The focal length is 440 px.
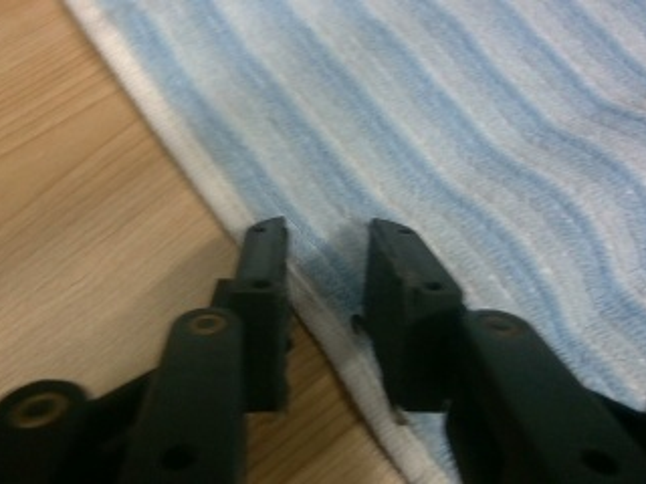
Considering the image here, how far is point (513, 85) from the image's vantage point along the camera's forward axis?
0.459 feet

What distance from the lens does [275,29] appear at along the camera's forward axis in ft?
0.439

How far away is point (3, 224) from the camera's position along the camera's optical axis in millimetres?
108

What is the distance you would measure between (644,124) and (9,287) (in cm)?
18.6

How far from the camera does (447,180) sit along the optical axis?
129 millimetres

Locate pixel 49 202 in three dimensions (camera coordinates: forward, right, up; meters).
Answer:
(0.111, -0.073, 0.011)

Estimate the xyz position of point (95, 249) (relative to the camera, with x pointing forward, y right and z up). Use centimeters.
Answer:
(11.0, -5.9, -0.2)

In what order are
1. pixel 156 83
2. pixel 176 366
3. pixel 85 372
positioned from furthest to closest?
pixel 156 83 → pixel 85 372 → pixel 176 366

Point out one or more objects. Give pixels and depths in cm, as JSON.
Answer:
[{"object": "towel", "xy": [513, 130], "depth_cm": 13.7}]

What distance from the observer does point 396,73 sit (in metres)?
0.136

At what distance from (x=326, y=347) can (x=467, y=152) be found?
0.072 metres

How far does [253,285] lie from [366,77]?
0.086 m

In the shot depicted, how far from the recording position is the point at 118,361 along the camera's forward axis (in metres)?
0.103

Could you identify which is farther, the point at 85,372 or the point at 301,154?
the point at 301,154

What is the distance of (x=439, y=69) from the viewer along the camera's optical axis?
13.8 cm

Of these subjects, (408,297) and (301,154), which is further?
(301,154)

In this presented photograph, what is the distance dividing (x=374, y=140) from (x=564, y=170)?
5.5cm

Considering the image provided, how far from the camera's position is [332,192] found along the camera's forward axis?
12.3 cm
